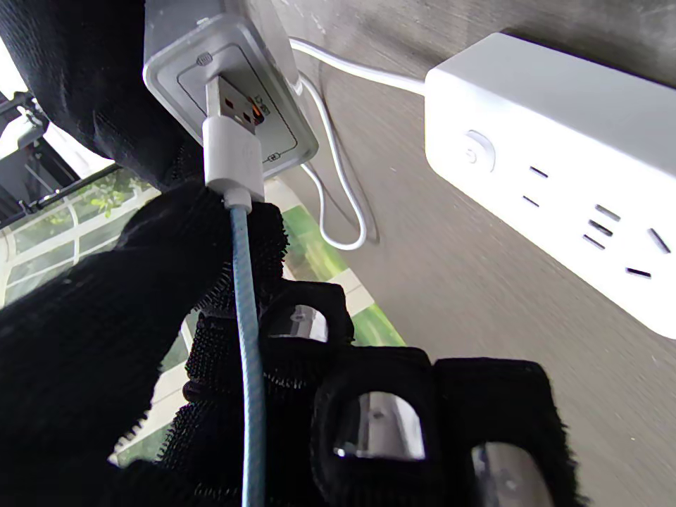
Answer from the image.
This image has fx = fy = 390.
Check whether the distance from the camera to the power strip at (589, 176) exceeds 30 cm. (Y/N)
N
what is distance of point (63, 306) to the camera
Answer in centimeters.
5.6 cm
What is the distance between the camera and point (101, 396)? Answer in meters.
0.053 m
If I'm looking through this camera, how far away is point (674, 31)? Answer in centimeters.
10.9 cm
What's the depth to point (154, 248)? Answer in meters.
0.074 m
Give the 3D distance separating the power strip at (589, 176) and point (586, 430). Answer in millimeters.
185 mm
